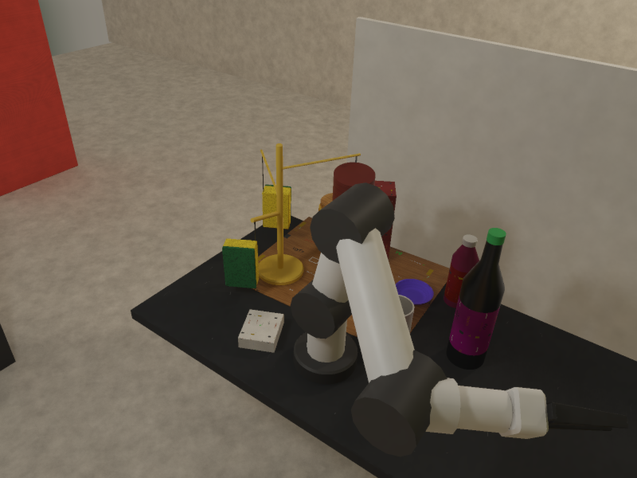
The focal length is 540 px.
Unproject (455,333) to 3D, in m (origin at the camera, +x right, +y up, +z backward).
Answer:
(0.265, -0.183, -1.050)

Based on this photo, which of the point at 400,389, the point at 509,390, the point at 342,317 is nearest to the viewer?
the point at 400,389

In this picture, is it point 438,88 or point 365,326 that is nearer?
point 365,326

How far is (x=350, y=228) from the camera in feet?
2.64

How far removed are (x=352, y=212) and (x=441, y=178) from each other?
2.783ft

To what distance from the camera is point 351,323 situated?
1.17 m

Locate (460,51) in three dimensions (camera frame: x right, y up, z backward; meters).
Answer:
(0.365, 0.481, -1.388)

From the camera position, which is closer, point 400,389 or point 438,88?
point 400,389

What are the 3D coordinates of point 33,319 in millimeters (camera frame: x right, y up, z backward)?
(-1129, -321, -2146)

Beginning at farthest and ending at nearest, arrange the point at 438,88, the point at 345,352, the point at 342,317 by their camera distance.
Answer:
1. the point at 438,88
2. the point at 345,352
3. the point at 342,317

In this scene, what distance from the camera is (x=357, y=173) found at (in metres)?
1.09

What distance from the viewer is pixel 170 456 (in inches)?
65.79

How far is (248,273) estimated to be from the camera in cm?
118.8

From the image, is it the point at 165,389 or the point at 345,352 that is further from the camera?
the point at 165,389

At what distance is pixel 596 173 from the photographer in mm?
1323

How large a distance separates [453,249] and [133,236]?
64.71 inches

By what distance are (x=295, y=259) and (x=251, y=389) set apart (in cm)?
39.2

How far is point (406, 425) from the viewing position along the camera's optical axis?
26.35 inches

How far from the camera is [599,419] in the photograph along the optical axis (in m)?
0.73

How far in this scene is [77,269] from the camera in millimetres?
2418

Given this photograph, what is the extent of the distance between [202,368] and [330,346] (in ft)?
3.58

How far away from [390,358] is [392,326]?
47mm

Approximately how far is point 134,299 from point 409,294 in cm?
142.1
